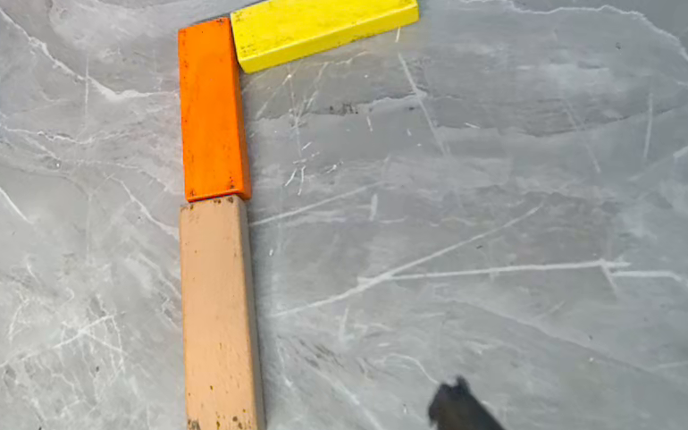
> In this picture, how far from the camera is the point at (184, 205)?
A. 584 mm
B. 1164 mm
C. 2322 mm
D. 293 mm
D
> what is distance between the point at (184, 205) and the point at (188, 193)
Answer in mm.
17 mm
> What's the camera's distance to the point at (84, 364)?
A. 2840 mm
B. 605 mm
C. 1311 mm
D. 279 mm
D
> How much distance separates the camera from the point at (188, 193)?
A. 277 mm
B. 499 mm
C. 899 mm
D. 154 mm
A
